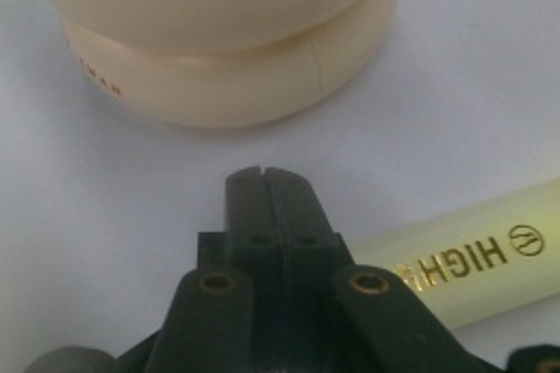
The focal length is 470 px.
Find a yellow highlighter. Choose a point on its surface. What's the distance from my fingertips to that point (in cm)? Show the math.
Where the fingertips would meet: pixel (258, 204), depth ≈ 11.2 cm
Yellow highlighter: pixel (511, 248), depth ≈ 10.4 cm
Ahead = object depth - fingertip depth = 10.4 - 11.2 = -0.8 cm
Right of the fingertips ≈ 5.6 cm
Down from the fingertips ≈ 0.9 cm
Straight-line distance = sqrt(ahead^2 + right^2 + down^2) = sqrt((-0.8)^2 + 5.6^2 + 0.9^2) = 5.7 cm
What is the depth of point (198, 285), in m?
0.07
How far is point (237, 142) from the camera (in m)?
0.14
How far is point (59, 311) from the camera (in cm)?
12.6
